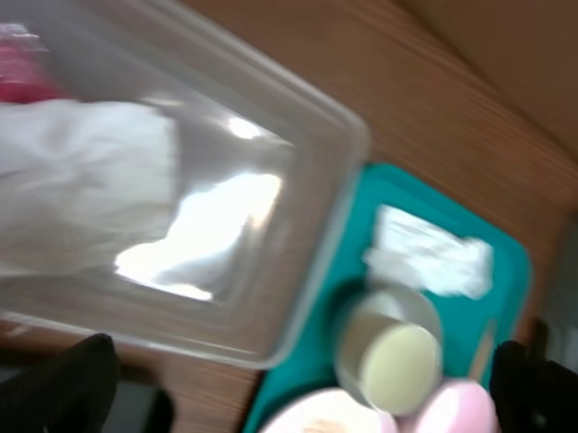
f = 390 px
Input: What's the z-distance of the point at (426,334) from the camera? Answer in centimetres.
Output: Approximately 32.8cm.
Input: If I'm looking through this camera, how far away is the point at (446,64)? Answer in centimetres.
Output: That's 42.9cm.
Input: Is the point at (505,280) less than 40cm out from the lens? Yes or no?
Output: No
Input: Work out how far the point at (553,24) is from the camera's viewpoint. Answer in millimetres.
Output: 339mm.
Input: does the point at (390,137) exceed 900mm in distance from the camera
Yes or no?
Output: No
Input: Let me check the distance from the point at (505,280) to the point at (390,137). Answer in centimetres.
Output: Just about 25.5cm.
